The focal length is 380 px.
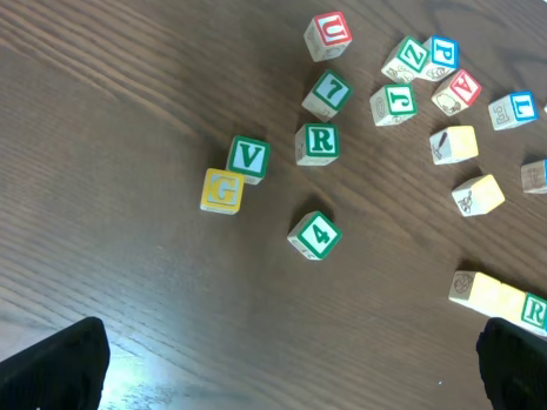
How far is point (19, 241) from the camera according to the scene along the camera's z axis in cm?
29.3

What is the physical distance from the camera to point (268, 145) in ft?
1.034

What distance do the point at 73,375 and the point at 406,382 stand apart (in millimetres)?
334

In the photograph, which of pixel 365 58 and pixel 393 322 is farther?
pixel 365 58

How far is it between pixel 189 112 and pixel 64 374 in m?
0.278

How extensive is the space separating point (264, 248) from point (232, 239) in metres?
0.029

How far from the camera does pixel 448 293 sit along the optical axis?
36.7 cm

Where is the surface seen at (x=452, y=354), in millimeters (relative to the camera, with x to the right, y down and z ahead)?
(172, 144, 359)

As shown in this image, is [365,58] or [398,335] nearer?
[398,335]

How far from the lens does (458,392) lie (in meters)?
0.356

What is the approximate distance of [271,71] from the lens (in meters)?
0.355

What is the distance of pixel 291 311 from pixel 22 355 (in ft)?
0.889

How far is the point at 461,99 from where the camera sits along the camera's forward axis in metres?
0.363

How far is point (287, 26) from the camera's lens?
36.5 centimetres

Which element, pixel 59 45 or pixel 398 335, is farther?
pixel 398 335

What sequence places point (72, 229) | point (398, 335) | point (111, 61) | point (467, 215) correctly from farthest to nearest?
1. point (467, 215)
2. point (398, 335)
3. point (111, 61)
4. point (72, 229)

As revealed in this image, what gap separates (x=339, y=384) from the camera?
1.090 feet

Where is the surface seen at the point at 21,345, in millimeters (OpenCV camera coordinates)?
(-184, 103, 285)

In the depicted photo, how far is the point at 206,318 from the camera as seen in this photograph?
0.315 m

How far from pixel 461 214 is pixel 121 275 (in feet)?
1.062

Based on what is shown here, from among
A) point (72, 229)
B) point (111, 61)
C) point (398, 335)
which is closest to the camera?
point (72, 229)

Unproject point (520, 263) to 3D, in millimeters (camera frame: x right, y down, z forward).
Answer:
(261, 62, 390)

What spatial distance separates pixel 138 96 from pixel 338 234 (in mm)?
204
